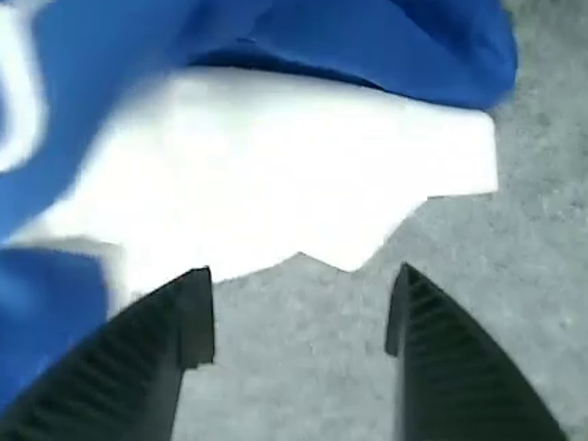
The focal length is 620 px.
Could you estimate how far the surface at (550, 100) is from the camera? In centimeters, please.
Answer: 20.0 centimeters
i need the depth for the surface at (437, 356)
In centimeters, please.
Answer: 10.4 centimeters
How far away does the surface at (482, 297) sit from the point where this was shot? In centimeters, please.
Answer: 22.6 centimeters
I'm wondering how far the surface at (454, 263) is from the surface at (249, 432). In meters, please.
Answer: 0.105 meters
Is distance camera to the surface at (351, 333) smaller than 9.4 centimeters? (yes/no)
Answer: No
